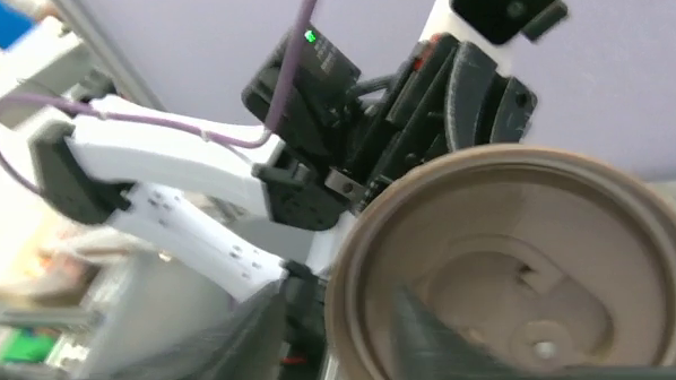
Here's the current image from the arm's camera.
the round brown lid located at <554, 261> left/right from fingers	7.2 centimetres right
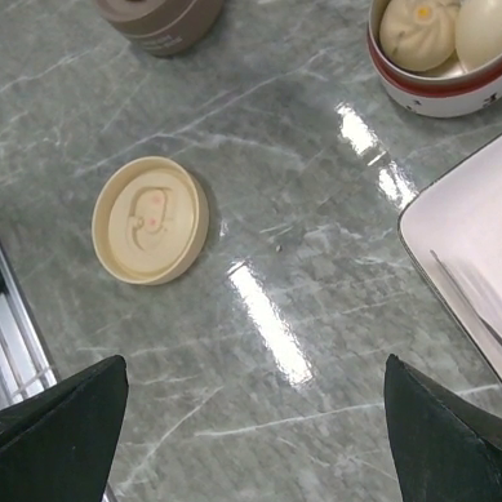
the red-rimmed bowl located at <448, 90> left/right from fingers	12.3 centimetres right
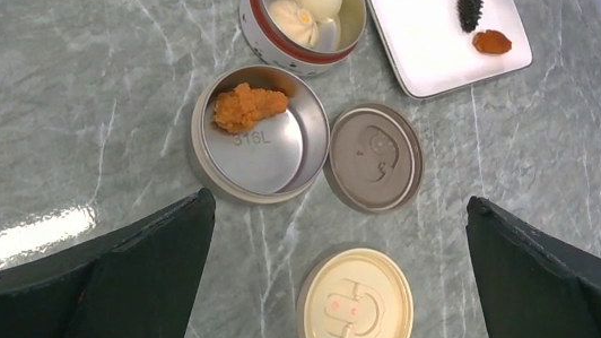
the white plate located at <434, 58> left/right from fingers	9.6 centimetres right
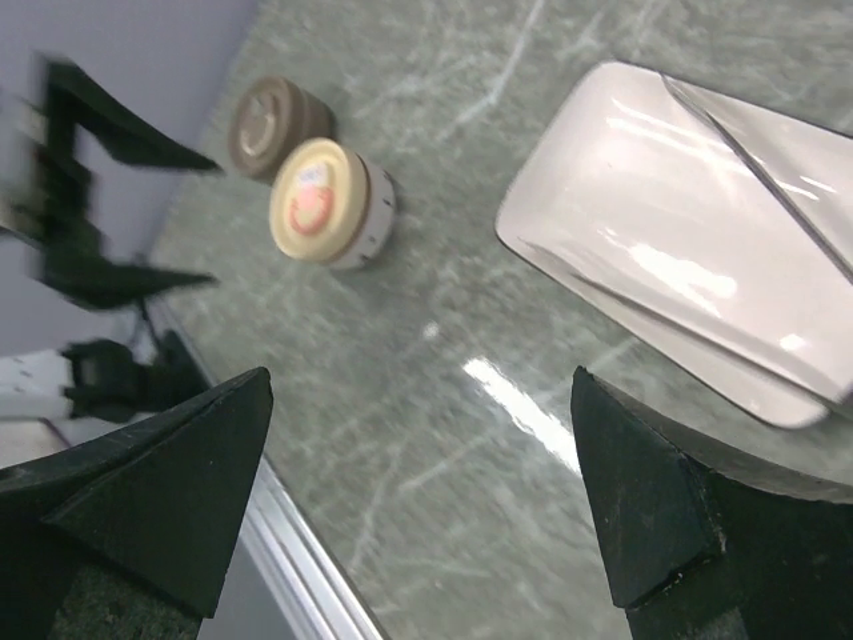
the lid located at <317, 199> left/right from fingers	10.7 centimetres left
